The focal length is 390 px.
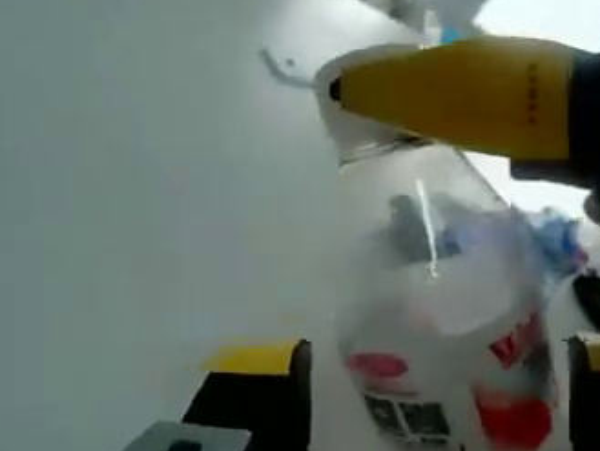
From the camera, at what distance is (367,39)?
2.129 feet

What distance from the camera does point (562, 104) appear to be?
0.199 ft

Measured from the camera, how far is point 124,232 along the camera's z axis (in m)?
0.16

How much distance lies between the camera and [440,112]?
69 mm

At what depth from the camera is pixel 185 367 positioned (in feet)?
0.45

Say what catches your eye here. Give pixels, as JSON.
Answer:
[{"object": "clear plastic bottle", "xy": [449, 367]}, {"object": "white table", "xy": [48, 148]}]

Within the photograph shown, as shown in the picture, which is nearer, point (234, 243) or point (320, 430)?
point (320, 430)

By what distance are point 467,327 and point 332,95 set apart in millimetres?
55

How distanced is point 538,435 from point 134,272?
0.15 metres

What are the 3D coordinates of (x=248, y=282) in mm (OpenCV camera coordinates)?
(-25, 26, 182)

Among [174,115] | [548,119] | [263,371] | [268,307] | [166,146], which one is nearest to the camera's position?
[548,119]

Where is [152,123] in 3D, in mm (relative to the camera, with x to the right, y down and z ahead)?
(-94, -57, 220)

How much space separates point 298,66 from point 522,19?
2.61 meters

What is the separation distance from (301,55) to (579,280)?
41.5cm

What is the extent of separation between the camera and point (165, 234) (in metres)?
0.18

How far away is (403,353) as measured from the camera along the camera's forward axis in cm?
7.6

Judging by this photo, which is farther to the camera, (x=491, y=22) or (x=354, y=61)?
(x=491, y=22)

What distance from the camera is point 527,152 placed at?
6.7cm
